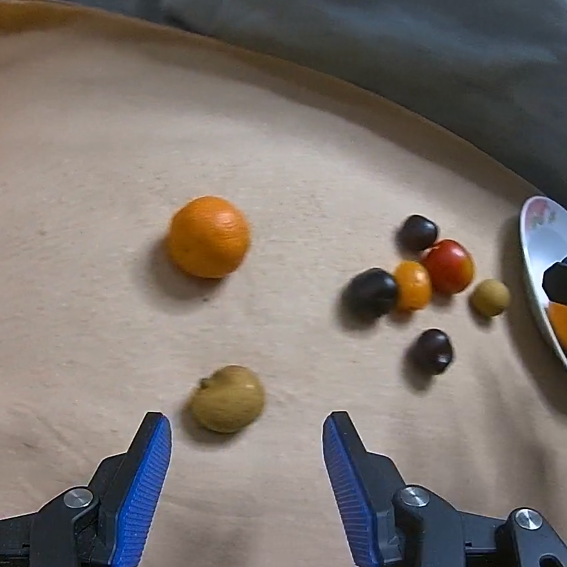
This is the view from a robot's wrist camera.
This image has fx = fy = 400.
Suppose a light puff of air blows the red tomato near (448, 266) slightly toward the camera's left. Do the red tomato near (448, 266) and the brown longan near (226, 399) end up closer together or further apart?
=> closer together
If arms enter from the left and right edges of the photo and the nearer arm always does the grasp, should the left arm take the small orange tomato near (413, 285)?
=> no
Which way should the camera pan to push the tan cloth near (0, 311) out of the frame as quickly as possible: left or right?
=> right
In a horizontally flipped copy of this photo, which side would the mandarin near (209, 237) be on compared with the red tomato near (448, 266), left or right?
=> right
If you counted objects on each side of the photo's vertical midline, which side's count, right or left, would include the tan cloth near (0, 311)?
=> left
